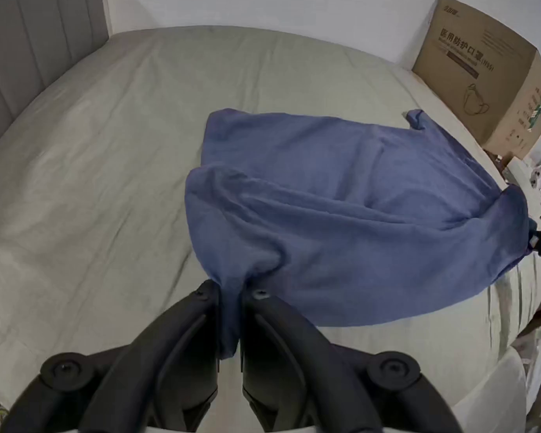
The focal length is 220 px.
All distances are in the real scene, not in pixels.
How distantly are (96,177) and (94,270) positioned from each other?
0.424 feet

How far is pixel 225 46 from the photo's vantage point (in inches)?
20.18

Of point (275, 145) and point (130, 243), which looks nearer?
point (130, 243)

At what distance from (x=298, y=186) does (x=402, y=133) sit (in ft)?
0.99

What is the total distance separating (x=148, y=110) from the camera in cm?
30.7

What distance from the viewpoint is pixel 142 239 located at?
20.5 centimetres

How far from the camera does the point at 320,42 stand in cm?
72.2

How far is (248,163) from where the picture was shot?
0.27 m

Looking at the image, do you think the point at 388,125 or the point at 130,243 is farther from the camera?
the point at 388,125

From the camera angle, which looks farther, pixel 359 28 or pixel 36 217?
pixel 359 28

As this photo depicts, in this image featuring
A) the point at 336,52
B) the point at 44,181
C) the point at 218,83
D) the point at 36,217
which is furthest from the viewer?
the point at 336,52

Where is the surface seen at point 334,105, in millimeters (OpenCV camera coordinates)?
(142, -222, 416)

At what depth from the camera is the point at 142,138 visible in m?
0.27

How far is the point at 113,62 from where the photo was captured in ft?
1.32

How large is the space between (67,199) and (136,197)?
0.10 m

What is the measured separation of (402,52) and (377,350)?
1.28 meters

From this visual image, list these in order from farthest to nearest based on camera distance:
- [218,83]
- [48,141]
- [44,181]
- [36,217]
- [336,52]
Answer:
1. [336,52]
2. [218,83]
3. [48,141]
4. [44,181]
5. [36,217]

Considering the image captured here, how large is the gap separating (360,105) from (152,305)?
53.1cm

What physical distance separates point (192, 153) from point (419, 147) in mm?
430

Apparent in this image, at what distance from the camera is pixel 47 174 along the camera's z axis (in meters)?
0.21

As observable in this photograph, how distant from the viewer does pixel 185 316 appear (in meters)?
0.07

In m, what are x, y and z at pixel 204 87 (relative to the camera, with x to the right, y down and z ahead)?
(-0.121, -0.251, 0.368)

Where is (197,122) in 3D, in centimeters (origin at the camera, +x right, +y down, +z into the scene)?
(-11.0, -14.7, 31.1)
